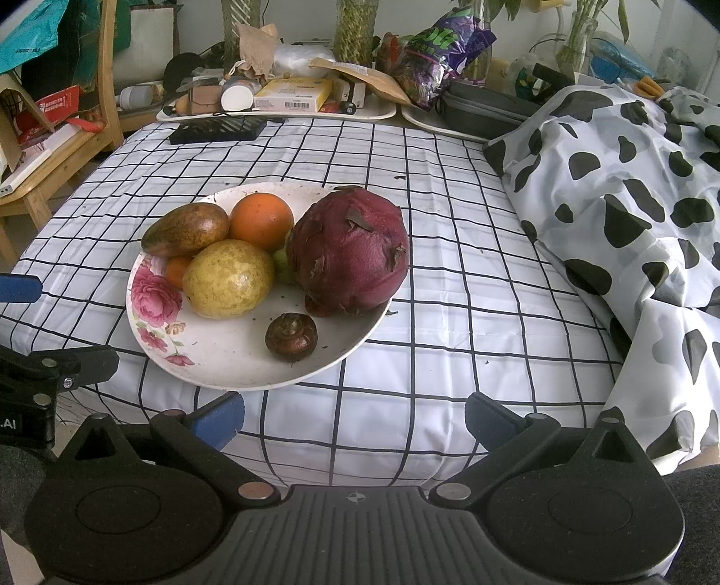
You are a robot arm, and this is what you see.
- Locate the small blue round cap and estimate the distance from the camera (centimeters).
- The camera can't see the small blue round cap from here.
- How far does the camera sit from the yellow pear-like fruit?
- 19.5 cm
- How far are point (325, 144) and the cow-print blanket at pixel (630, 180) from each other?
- 41.1 cm
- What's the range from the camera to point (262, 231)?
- 23.3 cm
